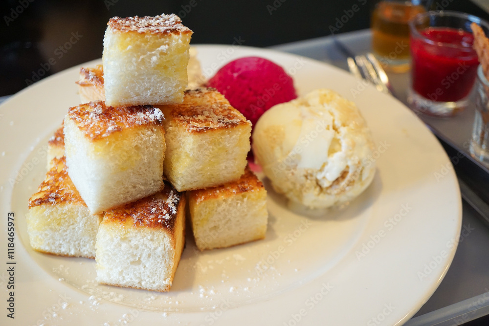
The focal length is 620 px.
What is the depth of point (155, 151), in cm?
27.2
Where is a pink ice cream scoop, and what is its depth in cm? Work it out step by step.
Pixel: (253, 86)
Edge pixels: (209, 80), (295, 93)
Size in pixels = √((295 − 209)² + (93 − 80)²) = 87 px
True size ≈ 4.9 cm
Depth = focal length × true size ÷ size in pixels = 620 × 4.9 ÷ 87 = 34.9 cm
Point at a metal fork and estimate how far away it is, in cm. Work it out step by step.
Pixel: (366, 68)
Edge pixels: (333, 39), (394, 95)
Size in pixels = √((394 − 333)² + (95 − 39)²) = 83 px
True size ≈ 5.7 cm
Depth = focal length × true size ÷ size in pixels = 620 × 5.7 ÷ 83 = 42.6 cm
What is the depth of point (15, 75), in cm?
44.1
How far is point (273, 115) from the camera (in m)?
0.323
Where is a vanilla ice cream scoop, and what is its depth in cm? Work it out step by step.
Pixel: (315, 149)
Edge pixels: (259, 118), (371, 181)
Size in pixels = √((371 − 259)² + (181 − 118)²) = 129 px
True size ≈ 6.5 cm
Depth = focal length × true size ÷ size in pixels = 620 × 6.5 ÷ 129 = 31.2 cm
